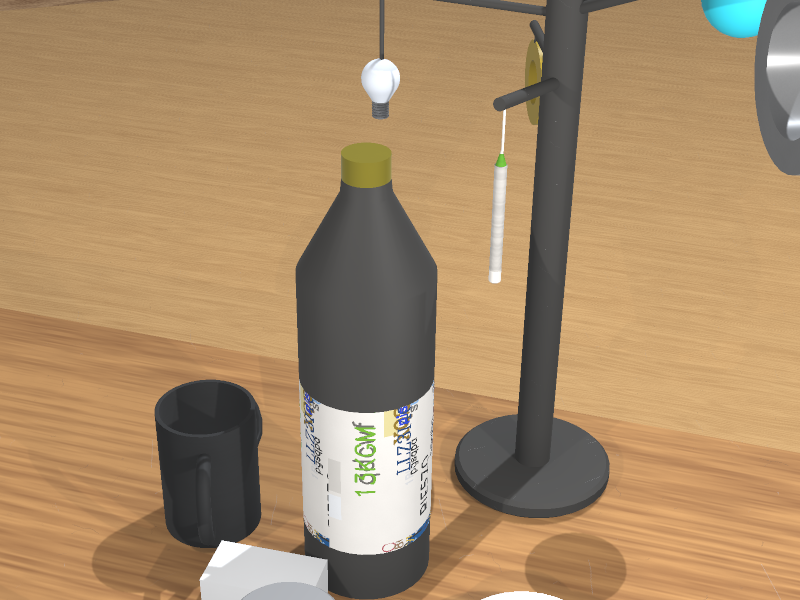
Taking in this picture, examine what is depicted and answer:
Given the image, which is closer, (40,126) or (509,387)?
(509,387)

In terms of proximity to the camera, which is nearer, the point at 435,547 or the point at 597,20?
the point at 435,547

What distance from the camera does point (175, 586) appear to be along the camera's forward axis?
892 mm

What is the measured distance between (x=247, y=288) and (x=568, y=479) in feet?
5.31

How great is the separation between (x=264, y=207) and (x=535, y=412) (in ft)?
6.35

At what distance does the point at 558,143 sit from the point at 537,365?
17.5cm

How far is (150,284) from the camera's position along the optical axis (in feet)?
8.33

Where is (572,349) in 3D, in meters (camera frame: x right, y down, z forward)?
(0.313, 0.090, 2.351)

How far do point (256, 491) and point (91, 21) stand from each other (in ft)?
10.64

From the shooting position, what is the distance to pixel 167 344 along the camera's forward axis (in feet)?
3.80

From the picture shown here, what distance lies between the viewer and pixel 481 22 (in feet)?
12.95

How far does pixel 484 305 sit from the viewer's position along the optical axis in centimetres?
248.3

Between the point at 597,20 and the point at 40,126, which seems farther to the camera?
the point at 597,20

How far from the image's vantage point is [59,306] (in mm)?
2462

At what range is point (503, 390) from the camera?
2.23 meters

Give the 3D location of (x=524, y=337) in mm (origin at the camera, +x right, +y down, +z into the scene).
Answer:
(90, 27, 941)

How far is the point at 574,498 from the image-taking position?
3.140ft
